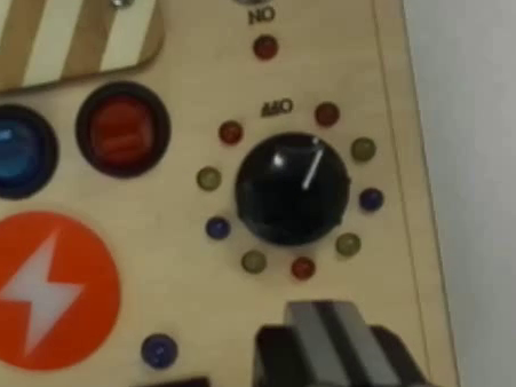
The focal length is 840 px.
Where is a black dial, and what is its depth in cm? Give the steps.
Pixel: (293, 183)
Opposite edges: (235, 188), (349, 188)
Size in the image = 349 − 235 = 114 px
Actual size ≈ 2.6 cm
Distance from the camera = focal length × actual size / size in the image = 840 × 2.6 / 114 = 19.2 cm
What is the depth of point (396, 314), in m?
0.205
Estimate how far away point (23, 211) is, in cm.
20.6
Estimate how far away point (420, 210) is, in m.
0.201
